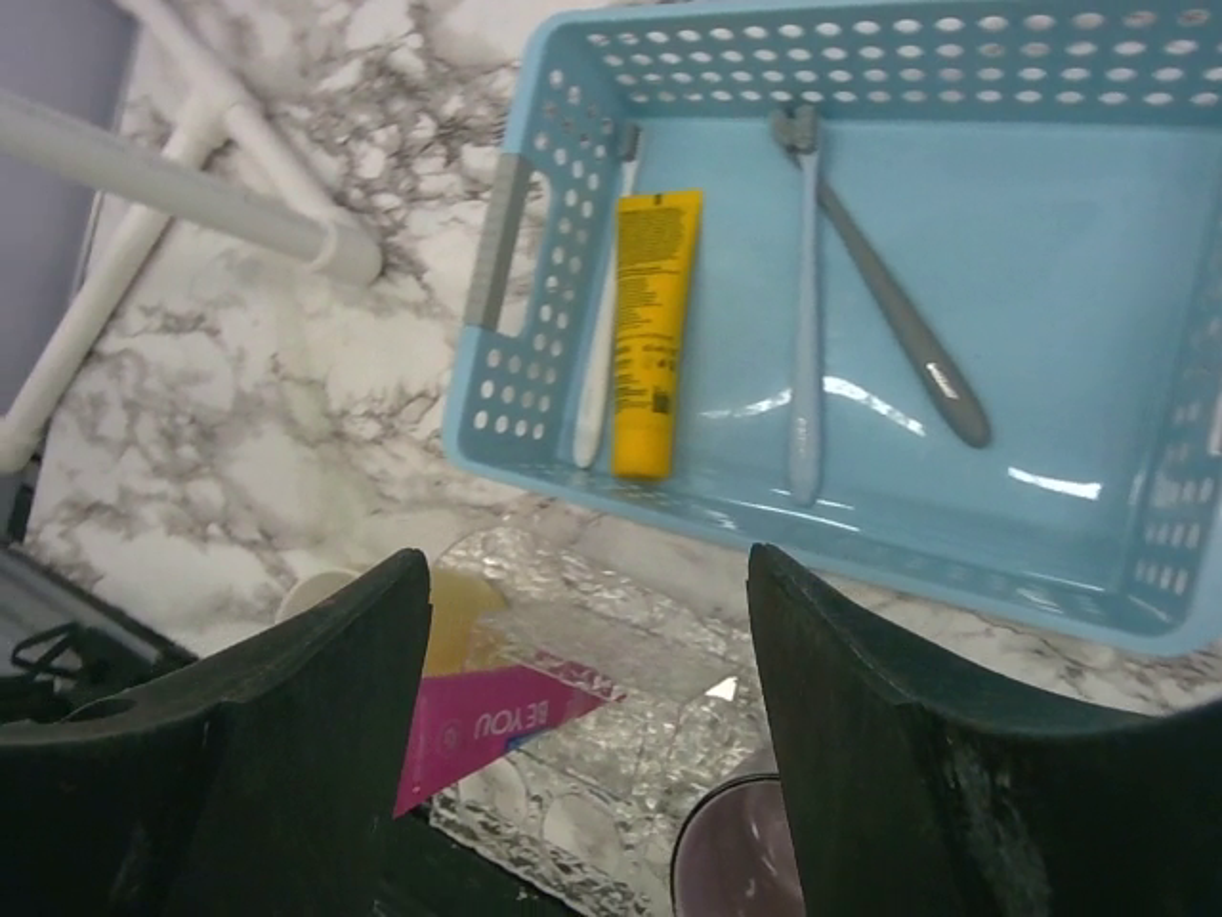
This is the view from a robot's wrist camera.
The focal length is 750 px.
A grasp on the yellow tube seen at (659, 224) requires a jaw opening of about 0.032 m.
The camera's distance to the yellow tube seen at (659, 224) comes out to 0.381 m.
Relative to the camera, the blue basket seen at (1024, 151) sits at a depth of 0.318 m.
